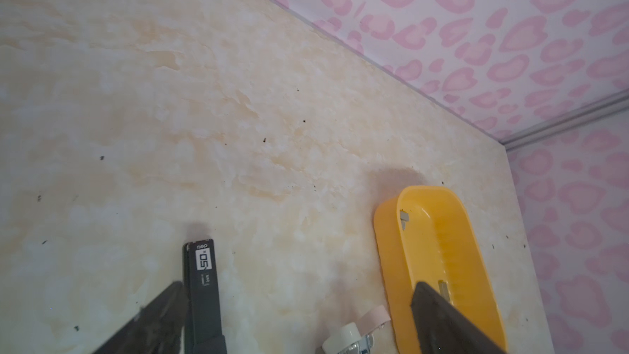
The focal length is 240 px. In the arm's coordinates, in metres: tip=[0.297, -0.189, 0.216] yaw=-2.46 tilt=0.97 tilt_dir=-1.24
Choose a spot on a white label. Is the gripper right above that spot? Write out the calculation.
White label: pixel (202, 254)
Where the gripper would land: (216, 284)
Gap right in the image: about -0.014 m
Gap up in the image: about 0.026 m
Image right, in the arm's axes = (cos(yaw), sin(yaw)) = (cos(-2.46), sin(-2.46)) = (-0.777, -0.630)
Image up, in the arm's axes = (-sin(yaw), cos(yaw)) = (0.630, -0.777)
Move = gap right * image right + gap up * image up = -0.014 * (-0.777, -0.630) + 0.026 * (0.630, -0.777) = (0.027, -0.011) m
Goal = tip + move = (0.297, -0.189) + (0.027, -0.011) = (0.324, -0.200) m
Distance to move = sqrt(0.027^2 + (-0.011)^2) = 0.029 m
Lined up (within 0.02 m)? 0.029 >= 0.02, so no
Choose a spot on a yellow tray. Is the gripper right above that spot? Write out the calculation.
Yellow tray: pixel (432, 253)
Where the gripper would land: (216, 284)
Gap right in the image: about 0.366 m
Gap up in the image: about 0.037 m
Image right, in the arm's axes = (cos(yaw), sin(yaw)) = (cos(-2.46), sin(-2.46)) = (-0.777, -0.630)
Image up, in the arm's axes = (-sin(yaw), cos(yaw)) = (0.630, -0.777)
Move = gap right * image right + gap up * image up = 0.366 * (-0.777, -0.630) + 0.037 * (0.630, -0.777) = (-0.261, -0.259) m
Goal = tip + move = (0.297, -0.189) + (-0.261, -0.259) = (0.036, -0.448) m
Distance to move = sqrt((-0.261)^2 + (-0.259)^2) = 0.368 m
Lined up (within 0.02 m)? 0.368 >= 0.02, so no
